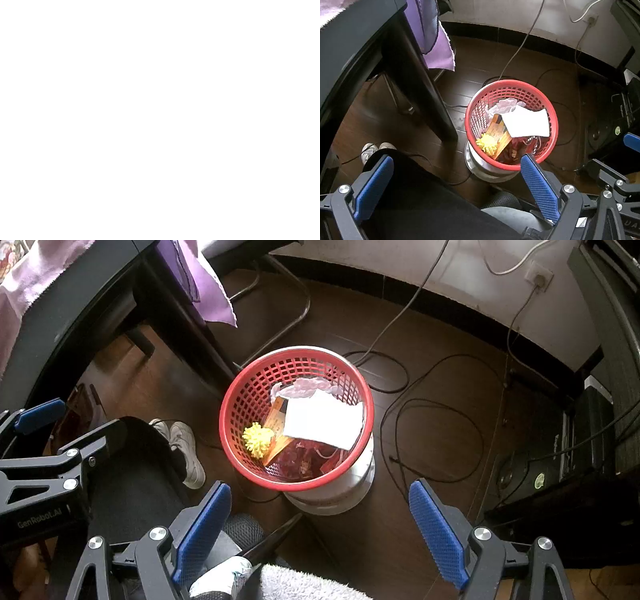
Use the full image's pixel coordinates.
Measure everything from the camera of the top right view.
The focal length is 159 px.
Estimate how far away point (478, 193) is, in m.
0.632
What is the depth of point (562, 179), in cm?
59.9
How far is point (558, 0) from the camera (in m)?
0.568
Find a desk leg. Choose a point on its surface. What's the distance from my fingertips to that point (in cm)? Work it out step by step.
Where the fingertips would meet: pixel (457, 152), depth ≈ 13.1 cm
Desk leg: pixel (415, 80), depth ≈ 33.9 cm
Forward = object depth − fingertip depth = 33.9 − 13.1 = 20.8 cm
Right of the fingertips ≈ -9.3 cm
Down from the fingertips ≈ -10.3 cm
Straight-line distance = √(forward² + right² + down²) = √(20.8² + (-9.3)² + (-10.3)²) = 25.0 cm
